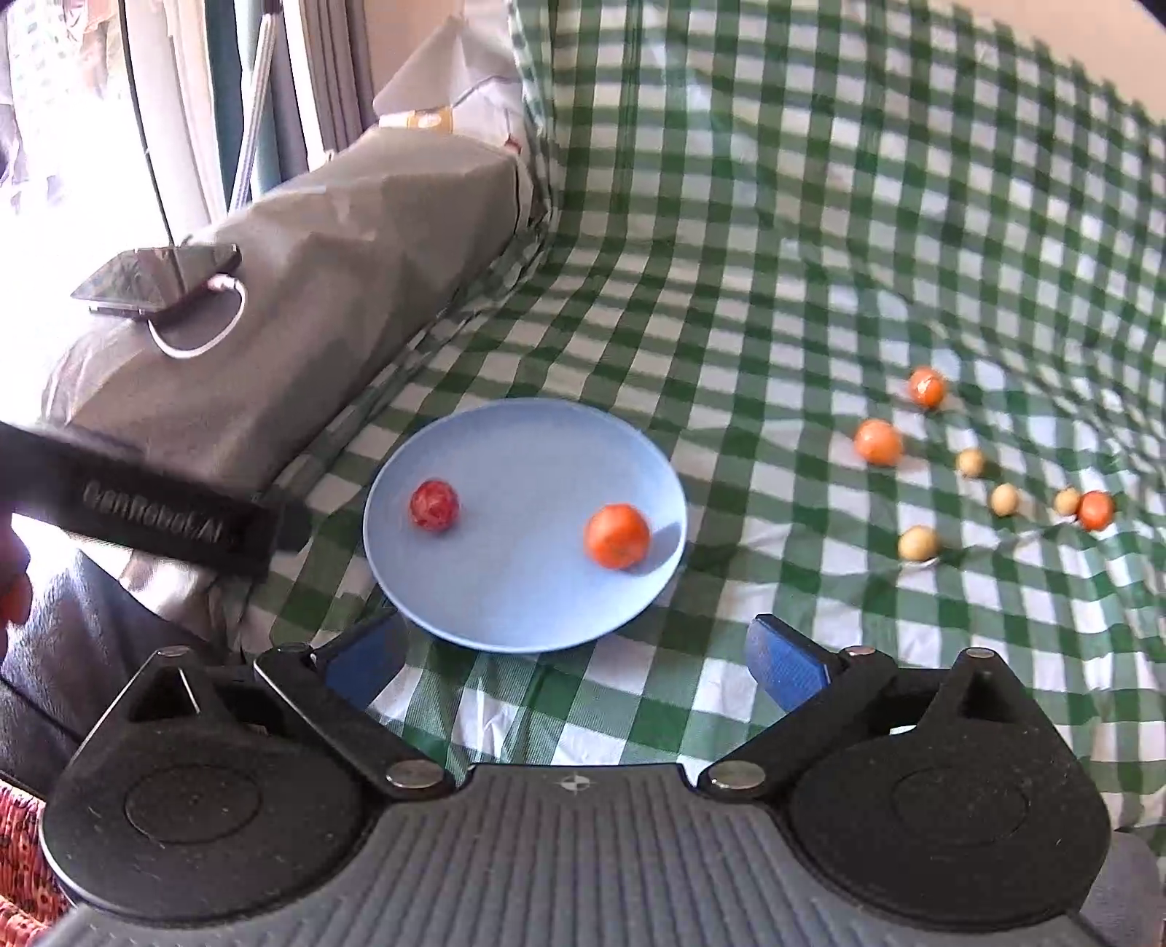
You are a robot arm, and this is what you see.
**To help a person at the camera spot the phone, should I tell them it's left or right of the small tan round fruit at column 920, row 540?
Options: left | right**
left

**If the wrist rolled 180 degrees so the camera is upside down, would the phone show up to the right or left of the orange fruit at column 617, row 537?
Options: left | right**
right

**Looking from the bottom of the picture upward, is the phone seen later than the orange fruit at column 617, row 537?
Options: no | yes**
yes

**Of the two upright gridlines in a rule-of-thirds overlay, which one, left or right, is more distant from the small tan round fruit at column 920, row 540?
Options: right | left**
left

